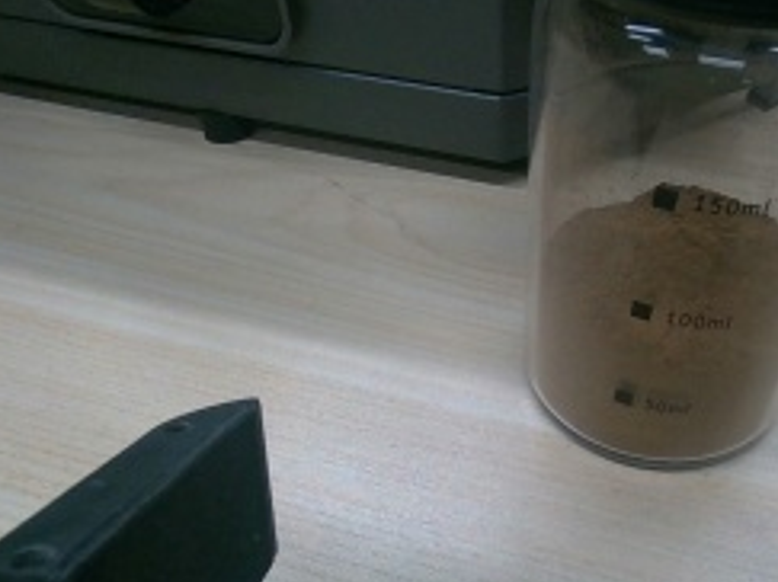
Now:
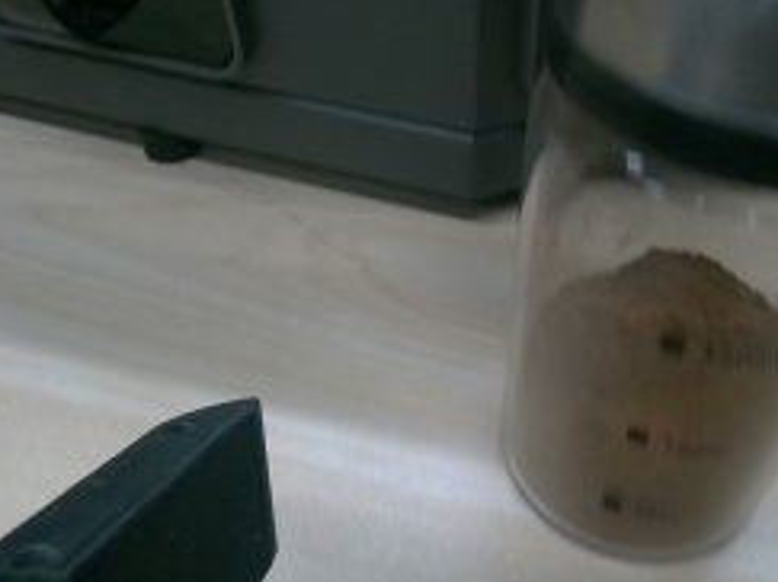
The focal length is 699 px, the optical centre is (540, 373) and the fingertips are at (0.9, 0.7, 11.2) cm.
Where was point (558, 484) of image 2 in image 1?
[574, 387]
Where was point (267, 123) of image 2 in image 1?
[312, 97]
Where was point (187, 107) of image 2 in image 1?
[241, 86]
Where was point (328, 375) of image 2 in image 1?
[364, 312]
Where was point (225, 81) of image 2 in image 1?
[275, 57]
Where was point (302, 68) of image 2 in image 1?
[343, 40]
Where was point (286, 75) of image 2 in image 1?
[329, 48]
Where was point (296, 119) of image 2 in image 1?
[337, 91]
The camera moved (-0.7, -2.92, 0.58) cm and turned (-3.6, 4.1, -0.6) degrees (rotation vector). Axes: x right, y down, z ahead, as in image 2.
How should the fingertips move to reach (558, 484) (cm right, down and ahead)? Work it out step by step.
Same point in image 1: (574, 387)
Lens distortion: small
Corrected for the turn = (574, 387) rotated by (3.6, -4.1, 0.6) degrees = (524, 343)
Disparity in y = 343 - 484 = -141 px
Pixels from centre = 343 - 373 = -30 px
Depth = (focal length * move down - pixels from centre * move ahead) / disparity = (699 * (-2.92) - (-30) * 0.58) / (-141) = (-2041.08 - (-17.4)) / (-141) = -2023.68 / (-141) = 14.4 cm
Right of the camera = (x - centre x) * depth / focal length = (558 - 540) * 14.4 / 699 = 0.4 cm
Down from the camera = (y - centre y) * depth / focal length = (484 - 373) * 14.4 / 699 = 2.3 cm
From the fingertips = (right, down, depth) - fingertips = (0.4, 2.3, 14.4) - (0.9, 0.7, 11.2) = (-0.5, 1.6, 3.2) cm
Between the fingers? no
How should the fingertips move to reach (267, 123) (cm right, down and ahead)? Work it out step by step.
Same point in image 1: (312, 97)
Lens distortion: small
Corrected for the turn = (312, 97) rotated by (3.6, -4.1, 0.6) degrees = (251, 34)
Disparity in y = 34 - 123 = -89 px
Pixels from centre = 34 - 373 = -339 px
Depth = (focal length * move down - pixels from centre * move ahead) / disparity = (699 * (-2.92) - (-339) * 0.58) / (-89) = (-2041.08 - (-196.62)) / (-89) = -1844.46 / (-89) = 20.7 cm
Right of the camera = (x - centre x) * depth / focal length = (267 - 540) * 20.7 / 699 = -8.1 cm
Down from the camera = (y - centre y) * depth / focal length = (123 - 373) * 20.7 / 699 = -7.4 cm
From the fingertips = (right, down, depth) - fingertips = (-8.1, -7.4, 20.7) - (0.9, 0.7, 11.2) = (-9.0, -8.1, 9.5) cm
Between the fingers? no
